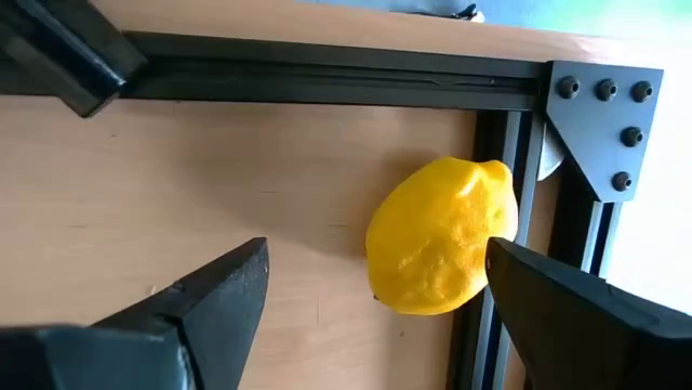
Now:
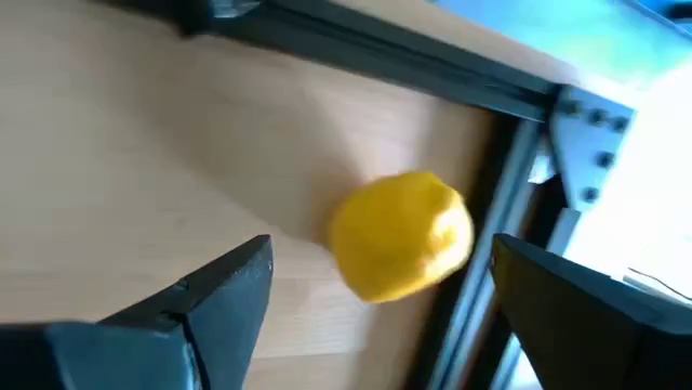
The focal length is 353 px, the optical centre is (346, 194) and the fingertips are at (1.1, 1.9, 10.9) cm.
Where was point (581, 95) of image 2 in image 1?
[573, 69]
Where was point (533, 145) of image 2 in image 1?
[531, 139]
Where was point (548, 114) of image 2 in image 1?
[544, 99]
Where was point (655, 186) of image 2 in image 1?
out of view
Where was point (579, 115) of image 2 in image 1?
[577, 92]
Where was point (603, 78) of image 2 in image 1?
[606, 40]
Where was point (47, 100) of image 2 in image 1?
out of view
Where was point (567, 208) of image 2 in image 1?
[598, 201]
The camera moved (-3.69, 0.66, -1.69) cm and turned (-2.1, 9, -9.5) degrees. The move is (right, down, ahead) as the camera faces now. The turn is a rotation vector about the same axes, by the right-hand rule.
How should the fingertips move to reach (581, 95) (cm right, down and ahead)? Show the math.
In image 1: (573, 69)
Lens distortion: small
With the camera's turn undone = (573, 69) rotated by (2.1, -9, 9.5) degrees = (520, 98)
Parallax in x = 520 − 581 = -61 px
Pixels from centre = 520 − 346 = 174 px
Depth = (focal length × move right − pixels from centre × move ahead) / parallax = (353 × (-3.69) − 174 × (-1.69)) / (-61) = (-1302.57 − (-294.06)) / (-61) = -1008.51 / (-61) = 16.5 cm
Right of the camera ≈ 11.1 cm
Down from the camera ≈ -4.7 cm
From the fingertips = (right, down, depth) − fingertips = (11.1, -4.7, 16.5) − (1.1, 1.9, 10.9) = (10.0, -6.6, 5.6) cm
Is that point where the fingertips would close? no
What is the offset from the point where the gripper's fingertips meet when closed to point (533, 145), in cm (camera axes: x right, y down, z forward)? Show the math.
In image 1: (531, 139)
Lens distortion: small
With the camera's turn undone = (531, 139) rotated by (2.1, -9, 9.5) degrees = (473, 155)
Parallax in x = 473 − 533 = -60 px
Pixels from centre = 473 − 346 = 127 px
Depth = (focal length × move right − pixels from centre × move ahead) / parallax = (353 × (-3.69) − 127 × (-1.69)) / (-60) = (-1302.57 − (-214.63)) / (-60) = -1087.94 / (-60) = 18.1 cm
Right of the camera ≈ 9.8 cm
Down from the camera ≈ -2.5 cm
From the fingertips = (right, down, depth) − fingertips = (9.8, -2.5, 18.1) − (1.1, 1.9, 10.9) = (8.7, -4.4, 7.2) cm
Is that point where the fingertips would close? no
